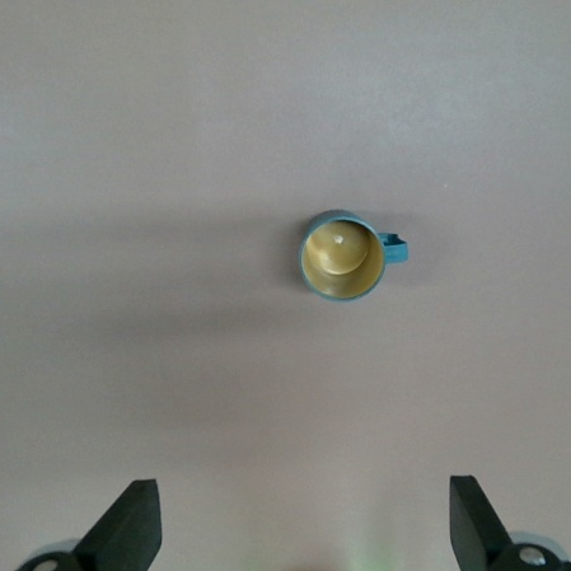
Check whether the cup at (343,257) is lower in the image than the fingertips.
no
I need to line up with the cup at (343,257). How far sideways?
2.1 cm right
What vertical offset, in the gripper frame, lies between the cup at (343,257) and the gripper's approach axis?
7.0 cm up
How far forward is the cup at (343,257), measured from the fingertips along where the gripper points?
39.4 cm
